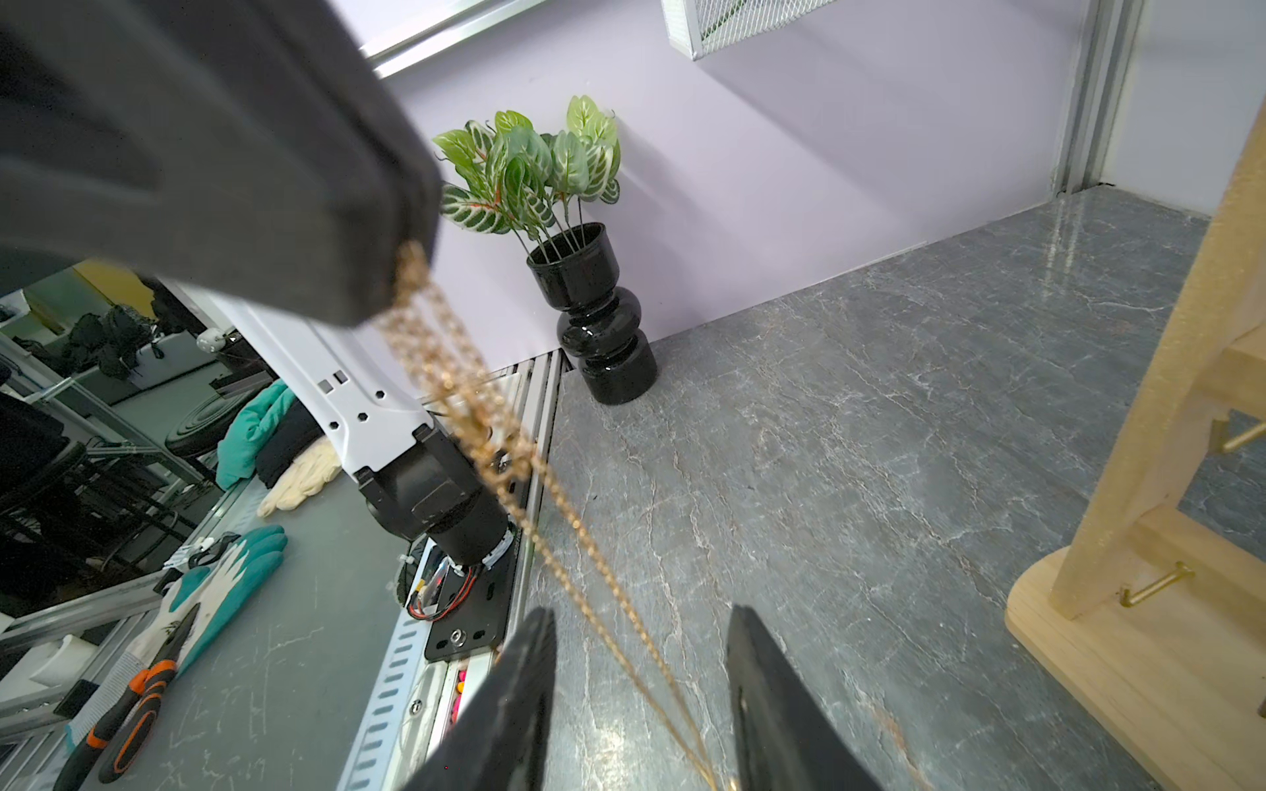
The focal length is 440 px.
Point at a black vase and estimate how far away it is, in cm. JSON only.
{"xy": [577, 270], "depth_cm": 44.4}
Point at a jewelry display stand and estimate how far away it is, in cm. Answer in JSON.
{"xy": [1136, 611], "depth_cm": 23.4}
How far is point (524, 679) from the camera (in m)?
0.07
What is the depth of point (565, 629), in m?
0.35
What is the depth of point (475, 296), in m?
0.62
